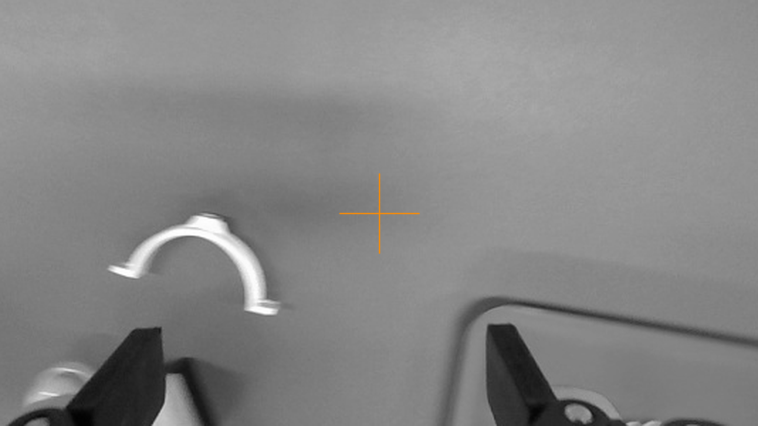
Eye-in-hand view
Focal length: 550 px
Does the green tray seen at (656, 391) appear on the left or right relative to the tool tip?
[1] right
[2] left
[1] right
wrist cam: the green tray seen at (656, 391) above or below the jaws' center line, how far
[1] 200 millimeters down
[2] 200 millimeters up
[1] 200 millimeters down
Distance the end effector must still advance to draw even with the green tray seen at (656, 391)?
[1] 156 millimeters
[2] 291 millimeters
[2] 291 millimeters
